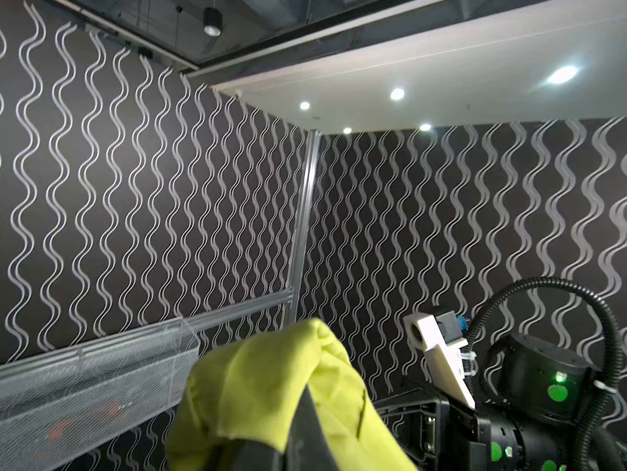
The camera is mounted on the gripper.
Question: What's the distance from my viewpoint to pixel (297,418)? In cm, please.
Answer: It's 6.7 cm away.

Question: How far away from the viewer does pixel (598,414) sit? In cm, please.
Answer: Looks like 27.3 cm.

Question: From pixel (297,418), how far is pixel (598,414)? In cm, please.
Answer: Around 34.9 cm, point to point.

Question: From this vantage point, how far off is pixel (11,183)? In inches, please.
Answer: Around 14.3 in.

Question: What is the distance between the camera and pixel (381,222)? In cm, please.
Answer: Pixel (381,222) sits about 78.2 cm away.

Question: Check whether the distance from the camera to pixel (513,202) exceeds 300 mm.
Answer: Yes.

